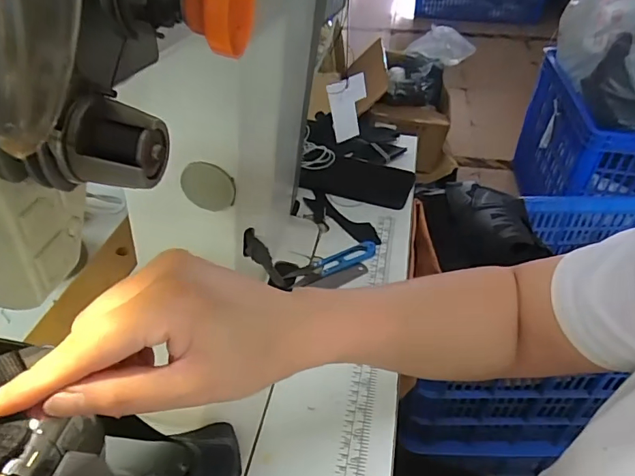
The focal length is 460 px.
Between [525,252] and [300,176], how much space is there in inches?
13.06

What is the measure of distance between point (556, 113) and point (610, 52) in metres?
0.264

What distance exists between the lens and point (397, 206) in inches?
24.14

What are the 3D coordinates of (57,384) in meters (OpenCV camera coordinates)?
(-0.106, 0.060, 0.189)

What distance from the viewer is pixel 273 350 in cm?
22.2

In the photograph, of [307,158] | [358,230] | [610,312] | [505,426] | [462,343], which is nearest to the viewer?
[610,312]

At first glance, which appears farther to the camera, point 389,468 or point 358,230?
point 358,230

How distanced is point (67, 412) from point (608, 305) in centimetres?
30.3

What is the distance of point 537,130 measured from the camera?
181.6 centimetres

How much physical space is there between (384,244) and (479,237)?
177mm

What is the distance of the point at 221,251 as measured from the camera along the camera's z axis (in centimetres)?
45.5

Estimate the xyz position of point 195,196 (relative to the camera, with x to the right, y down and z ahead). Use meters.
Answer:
(-0.104, -0.035, 0.402)

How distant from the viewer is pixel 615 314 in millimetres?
281

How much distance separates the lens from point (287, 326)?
0.748 ft

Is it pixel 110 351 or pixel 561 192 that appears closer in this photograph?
pixel 110 351

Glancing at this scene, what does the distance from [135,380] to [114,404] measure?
12 mm

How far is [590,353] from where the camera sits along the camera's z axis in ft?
1.010

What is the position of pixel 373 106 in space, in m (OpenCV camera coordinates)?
(0.190, -0.444, 1.591)

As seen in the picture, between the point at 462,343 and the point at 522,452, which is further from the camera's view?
the point at 522,452

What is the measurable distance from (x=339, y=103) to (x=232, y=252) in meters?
0.174

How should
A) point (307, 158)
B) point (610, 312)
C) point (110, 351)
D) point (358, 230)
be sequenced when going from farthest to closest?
1. point (307, 158)
2. point (358, 230)
3. point (610, 312)
4. point (110, 351)

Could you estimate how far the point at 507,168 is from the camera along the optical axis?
7.105 ft

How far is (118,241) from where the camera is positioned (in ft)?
1.718
